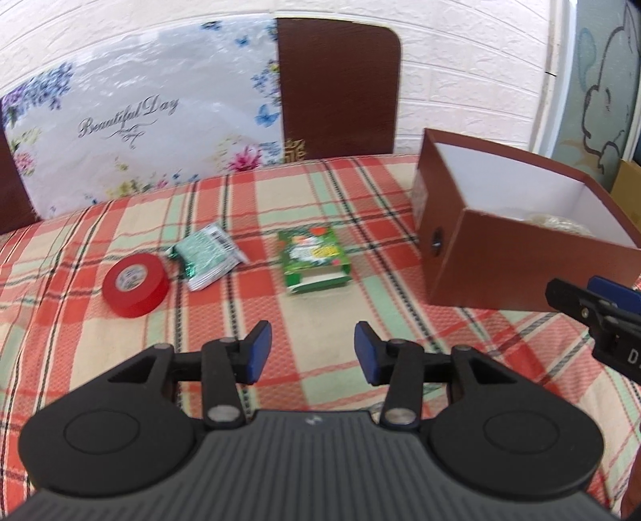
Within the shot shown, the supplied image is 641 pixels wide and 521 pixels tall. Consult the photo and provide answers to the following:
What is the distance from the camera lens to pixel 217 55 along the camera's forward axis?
332mm

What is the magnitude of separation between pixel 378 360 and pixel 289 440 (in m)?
0.054

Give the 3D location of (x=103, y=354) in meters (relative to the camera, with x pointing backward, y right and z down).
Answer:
(-0.202, -0.180, 0.083)

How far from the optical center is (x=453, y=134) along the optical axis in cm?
30.3

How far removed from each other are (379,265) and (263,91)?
11.94 inches

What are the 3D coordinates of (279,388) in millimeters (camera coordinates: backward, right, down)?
(-195, -23, 91)

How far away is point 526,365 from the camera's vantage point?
0.640 feet

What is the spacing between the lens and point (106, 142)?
0.350 metres

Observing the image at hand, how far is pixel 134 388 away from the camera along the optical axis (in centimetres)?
6.3

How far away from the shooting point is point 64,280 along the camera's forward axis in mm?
257

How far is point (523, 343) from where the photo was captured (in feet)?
0.695

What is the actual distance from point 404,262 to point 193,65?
1.245 ft

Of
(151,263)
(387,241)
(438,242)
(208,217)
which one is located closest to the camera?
(438,242)

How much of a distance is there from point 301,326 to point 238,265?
94 mm

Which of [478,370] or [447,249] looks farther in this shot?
[447,249]

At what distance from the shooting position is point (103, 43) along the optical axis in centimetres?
26.4

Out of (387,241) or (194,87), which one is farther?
(194,87)

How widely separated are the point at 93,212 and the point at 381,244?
0.422m

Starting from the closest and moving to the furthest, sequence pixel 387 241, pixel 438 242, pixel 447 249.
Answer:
pixel 447 249 → pixel 438 242 → pixel 387 241

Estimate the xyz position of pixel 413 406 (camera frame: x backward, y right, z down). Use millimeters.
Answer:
(-62, 24, 35)

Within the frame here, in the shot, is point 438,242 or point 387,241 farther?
point 387,241

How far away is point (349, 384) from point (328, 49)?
438mm

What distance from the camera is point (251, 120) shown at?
411mm
